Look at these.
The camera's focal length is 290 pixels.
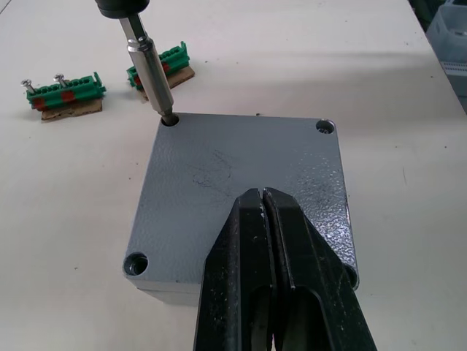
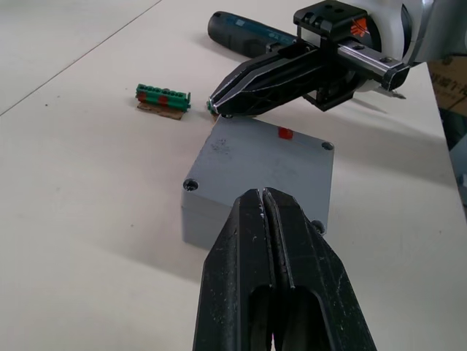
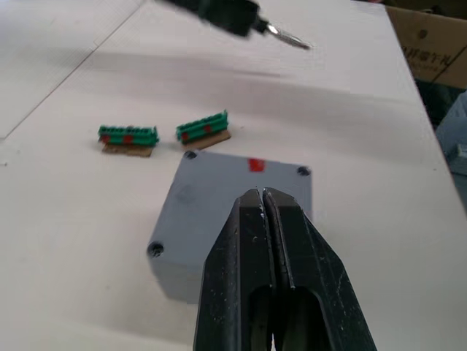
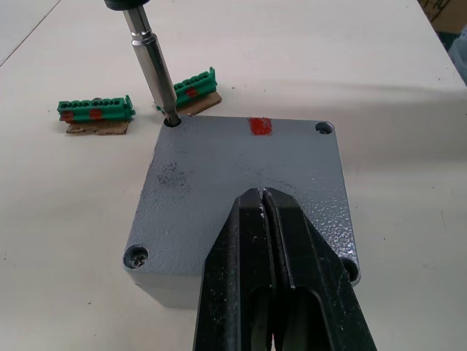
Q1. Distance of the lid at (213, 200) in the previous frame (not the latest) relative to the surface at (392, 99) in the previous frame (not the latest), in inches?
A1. approximately 11 inches

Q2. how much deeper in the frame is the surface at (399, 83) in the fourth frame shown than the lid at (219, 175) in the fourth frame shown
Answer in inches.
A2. approximately 5 inches

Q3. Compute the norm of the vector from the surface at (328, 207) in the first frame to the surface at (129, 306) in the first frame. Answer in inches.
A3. approximately 4 inches

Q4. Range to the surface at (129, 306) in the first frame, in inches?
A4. approximately 5 inches

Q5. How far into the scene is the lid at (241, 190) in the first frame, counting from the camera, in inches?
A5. approximately 4 inches

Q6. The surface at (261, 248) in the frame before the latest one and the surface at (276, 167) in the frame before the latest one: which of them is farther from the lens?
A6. the surface at (276, 167) in the frame before the latest one

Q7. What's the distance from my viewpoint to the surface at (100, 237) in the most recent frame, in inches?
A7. approximately 6 inches

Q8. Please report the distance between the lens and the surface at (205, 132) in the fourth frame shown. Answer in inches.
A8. approximately 5 inches

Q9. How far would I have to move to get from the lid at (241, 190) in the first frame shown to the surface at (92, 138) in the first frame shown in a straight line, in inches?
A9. approximately 5 inches

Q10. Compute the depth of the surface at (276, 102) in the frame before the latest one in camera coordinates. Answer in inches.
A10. approximately 12 inches

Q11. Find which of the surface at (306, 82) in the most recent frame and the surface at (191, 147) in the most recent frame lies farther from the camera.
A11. the surface at (306, 82) in the most recent frame

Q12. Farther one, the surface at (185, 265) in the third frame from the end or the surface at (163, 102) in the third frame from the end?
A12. the surface at (163, 102) in the third frame from the end

